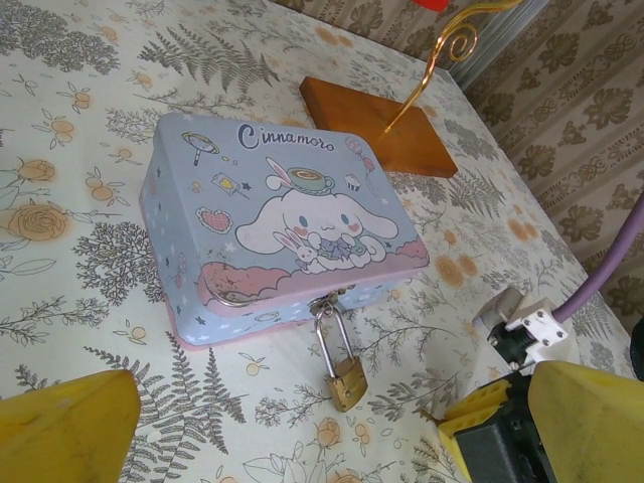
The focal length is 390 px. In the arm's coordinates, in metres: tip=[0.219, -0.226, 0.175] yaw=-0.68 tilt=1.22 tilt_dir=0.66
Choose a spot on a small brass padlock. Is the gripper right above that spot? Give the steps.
Small brass padlock: pixel (347, 380)
Going straight down, the gripper lands at: (167, 482)
Gap right in the image ≈ 0.097 m
Gap up in the image ≈ 0.064 m
Image right, in the arm's axes = (cos(yaw), sin(yaw)) = (cos(-0.68), sin(-0.68)) = (0.778, -0.629)
Image up, in the arm's axes = (-sin(yaw), cos(yaw)) = (0.629, 0.778)
Move = gap right × image right + gap up × image up = 0.097 × (0.778, -0.629) + 0.064 × (0.629, 0.778) = (0.116, -0.011) m
Goal = tip + move = (0.219, -0.226) + (0.116, -0.011) = (0.335, -0.237) m
Distance to move = √(0.116² + (-0.011)²) = 0.117 m
Lined up (within 0.02 m)? 0.117 ≥ 0.02, so no
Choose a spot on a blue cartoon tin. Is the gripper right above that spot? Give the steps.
Blue cartoon tin: pixel (277, 216)
Going straight down, the gripper lands at: (167, 482)
Gap right in the image ≈ 0.013 m
Gap up in the image ≈ 0.129 m
Image right, in the arm's axes = (cos(yaw), sin(yaw)) = (cos(-0.68), sin(-0.68)) = (0.778, -0.629)
Image up, in the arm's axes = (-sin(yaw), cos(yaw)) = (0.629, 0.778)
Move = gap right × image right + gap up × image up = 0.013 × (0.778, -0.629) + 0.129 × (0.629, 0.778) = (0.091, 0.092) m
Goal = tip + move = (0.219, -0.226) + (0.091, 0.092) = (0.310, -0.134) m
Distance to move = √(0.091² + 0.092²) = 0.129 m
Lined up (within 0.02 m)? 0.129 ≥ 0.02, so no
